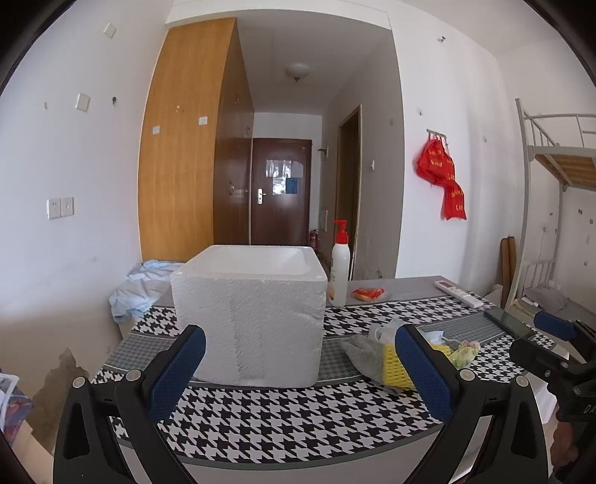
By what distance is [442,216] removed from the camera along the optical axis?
4.900ft

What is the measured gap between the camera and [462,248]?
1.593 metres

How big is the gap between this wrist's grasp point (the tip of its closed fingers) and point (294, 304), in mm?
115

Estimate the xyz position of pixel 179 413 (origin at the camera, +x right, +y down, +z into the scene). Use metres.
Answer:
(-0.150, 0.193, 0.210)

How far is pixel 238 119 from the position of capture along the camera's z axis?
2.013 metres

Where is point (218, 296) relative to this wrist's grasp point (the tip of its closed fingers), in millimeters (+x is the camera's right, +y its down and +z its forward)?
(-87, 5, 106)

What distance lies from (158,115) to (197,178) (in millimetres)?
619

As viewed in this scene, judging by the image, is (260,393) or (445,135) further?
(445,135)

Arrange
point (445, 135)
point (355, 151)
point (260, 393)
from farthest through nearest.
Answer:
point (355, 151), point (445, 135), point (260, 393)

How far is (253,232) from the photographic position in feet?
13.008

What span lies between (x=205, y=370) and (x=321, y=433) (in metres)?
0.170

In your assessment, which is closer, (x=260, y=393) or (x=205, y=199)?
(x=260, y=393)

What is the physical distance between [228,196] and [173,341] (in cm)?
174.8

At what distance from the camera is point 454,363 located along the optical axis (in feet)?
0.913

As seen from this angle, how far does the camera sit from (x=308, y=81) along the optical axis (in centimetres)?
231.0

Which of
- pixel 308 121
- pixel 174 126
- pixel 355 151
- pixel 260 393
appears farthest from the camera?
pixel 308 121

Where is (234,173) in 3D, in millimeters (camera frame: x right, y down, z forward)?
(-657, -859, 2124)

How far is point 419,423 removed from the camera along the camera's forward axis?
20.1 centimetres

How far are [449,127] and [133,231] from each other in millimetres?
2491

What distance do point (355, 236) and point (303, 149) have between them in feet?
7.290

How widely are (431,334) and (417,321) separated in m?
0.130

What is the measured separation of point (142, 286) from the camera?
1.114m

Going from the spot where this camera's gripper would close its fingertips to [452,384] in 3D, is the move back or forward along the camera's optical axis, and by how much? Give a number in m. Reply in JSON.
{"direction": "back", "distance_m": 0.072}

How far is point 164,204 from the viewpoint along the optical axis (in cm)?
134.2

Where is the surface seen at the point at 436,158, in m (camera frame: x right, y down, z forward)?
(0.946, -0.699, 1.265)

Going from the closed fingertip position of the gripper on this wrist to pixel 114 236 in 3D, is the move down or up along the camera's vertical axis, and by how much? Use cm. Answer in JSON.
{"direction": "up", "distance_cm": 17.3}

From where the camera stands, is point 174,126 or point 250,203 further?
point 250,203
